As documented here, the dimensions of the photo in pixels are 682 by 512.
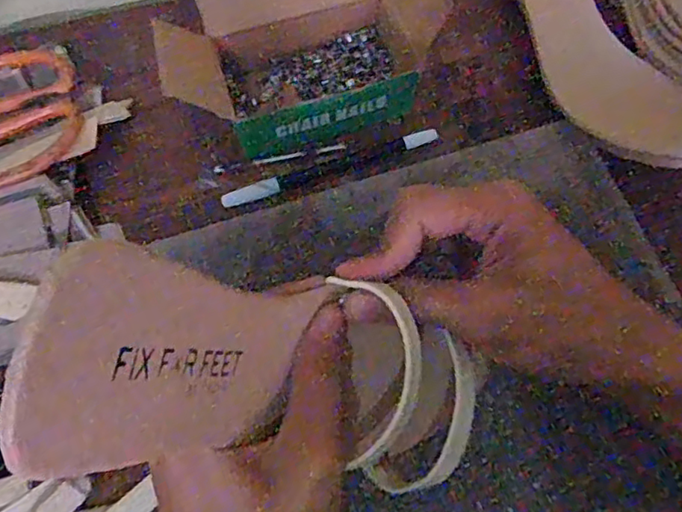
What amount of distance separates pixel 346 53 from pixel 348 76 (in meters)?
0.020

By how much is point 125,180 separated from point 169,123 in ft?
0.151

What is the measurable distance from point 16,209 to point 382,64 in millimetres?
244

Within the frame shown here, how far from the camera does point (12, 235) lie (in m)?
0.332

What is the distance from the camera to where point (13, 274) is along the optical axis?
0.332 metres

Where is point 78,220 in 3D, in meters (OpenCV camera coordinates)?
(-0.156, -0.023, 0.347)

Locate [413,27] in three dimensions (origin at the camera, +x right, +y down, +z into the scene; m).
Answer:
(0.051, -0.163, 0.396)

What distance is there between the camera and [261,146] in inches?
14.59

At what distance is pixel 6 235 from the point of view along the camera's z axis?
33.1cm

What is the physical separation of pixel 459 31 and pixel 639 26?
0.409 feet

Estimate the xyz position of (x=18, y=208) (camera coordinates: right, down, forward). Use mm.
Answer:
(-184, -29, 333)

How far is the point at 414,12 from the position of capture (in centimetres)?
39.8

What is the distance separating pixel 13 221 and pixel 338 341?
0.684 ft

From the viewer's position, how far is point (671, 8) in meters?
0.385

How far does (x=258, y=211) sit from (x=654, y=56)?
0.286 m

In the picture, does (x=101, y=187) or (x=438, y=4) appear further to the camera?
(x=438, y=4)

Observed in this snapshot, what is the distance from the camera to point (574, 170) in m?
0.366

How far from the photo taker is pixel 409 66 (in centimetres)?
39.0

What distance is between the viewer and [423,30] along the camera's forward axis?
1.305 ft
